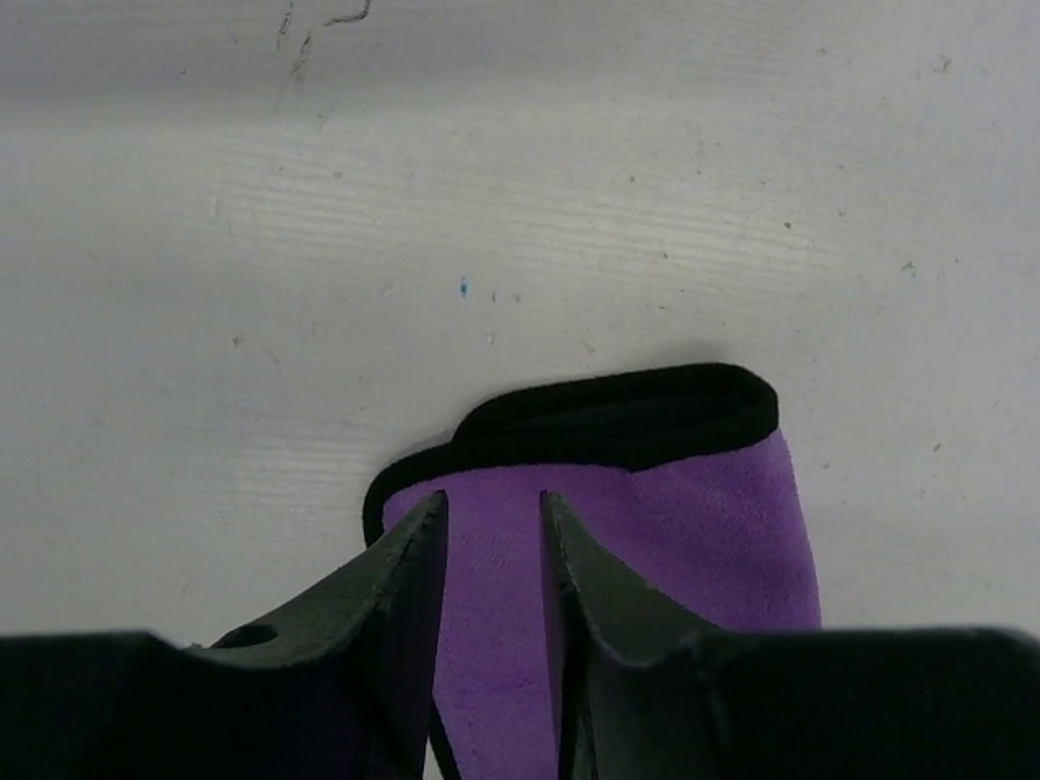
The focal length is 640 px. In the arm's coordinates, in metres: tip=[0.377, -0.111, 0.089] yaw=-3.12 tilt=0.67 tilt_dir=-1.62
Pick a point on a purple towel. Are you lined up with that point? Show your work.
Purple towel: pixel (670, 459)
Where the gripper would land if lowered vertically: (491, 431)
Error right in the image: about 0.062 m
Error up in the image: about -0.009 m
Image right, in the arm's axes = (cos(yaw), sin(yaw)) = (cos(-3.12), sin(-3.12)) = (-1.000, -0.022)
Image up, in the arm's axes = (-sin(yaw), cos(yaw)) = (0.022, -1.000)
Move = error right * image right + error up * image up = 0.062 * (-1.000, -0.022) + (-0.009) * (0.022, -1.000) = (-0.062, 0.008) m
New position = tip + move = (0.377, -0.111) + (-0.062, 0.008) = (0.315, -0.103) m
Length of the move = sqrt((-0.062)^2 + 0.008^2) = 0.063 m
Lined up (within 0.02 m)? 0.063 >= 0.02, so no
